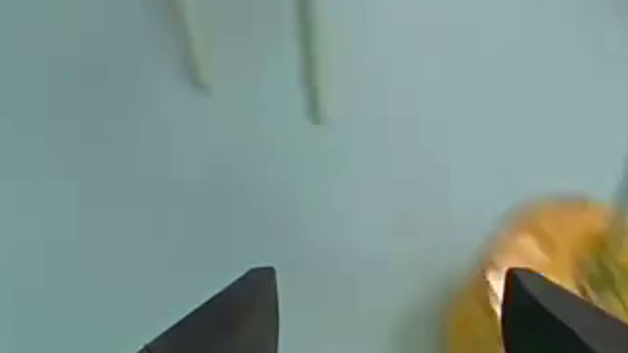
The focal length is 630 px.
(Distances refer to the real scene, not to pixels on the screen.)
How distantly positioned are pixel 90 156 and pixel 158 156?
0.105 ft

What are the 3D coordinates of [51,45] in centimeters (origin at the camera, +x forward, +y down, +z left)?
(32.7, -6.6, 13.3)

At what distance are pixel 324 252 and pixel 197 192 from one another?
68 mm

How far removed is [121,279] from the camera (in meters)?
0.29

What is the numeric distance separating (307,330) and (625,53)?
0.816ft

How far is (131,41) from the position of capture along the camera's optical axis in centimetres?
33.4

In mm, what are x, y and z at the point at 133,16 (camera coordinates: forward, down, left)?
(340, -85, 95)

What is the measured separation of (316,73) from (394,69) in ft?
0.14

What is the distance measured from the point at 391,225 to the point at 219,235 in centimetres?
8.3

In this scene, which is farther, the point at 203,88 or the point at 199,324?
the point at 203,88

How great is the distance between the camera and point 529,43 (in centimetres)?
36.2

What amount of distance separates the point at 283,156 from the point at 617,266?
0.17 meters

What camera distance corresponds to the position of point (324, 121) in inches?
12.96

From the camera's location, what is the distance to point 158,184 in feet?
1.01

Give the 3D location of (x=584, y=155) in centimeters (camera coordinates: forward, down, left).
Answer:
(33.4, -1.1, -14.6)

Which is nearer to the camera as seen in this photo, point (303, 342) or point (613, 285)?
point (613, 285)

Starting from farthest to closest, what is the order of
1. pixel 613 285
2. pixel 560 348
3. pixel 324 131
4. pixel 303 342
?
pixel 324 131 > pixel 303 342 > pixel 613 285 > pixel 560 348

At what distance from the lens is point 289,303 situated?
288 mm

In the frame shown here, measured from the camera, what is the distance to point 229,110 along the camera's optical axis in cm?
32.7

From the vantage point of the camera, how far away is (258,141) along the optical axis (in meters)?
0.32

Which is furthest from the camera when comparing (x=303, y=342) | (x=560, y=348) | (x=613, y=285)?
(x=303, y=342)

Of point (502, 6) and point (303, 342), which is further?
point (502, 6)

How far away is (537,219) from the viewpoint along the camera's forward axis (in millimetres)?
221
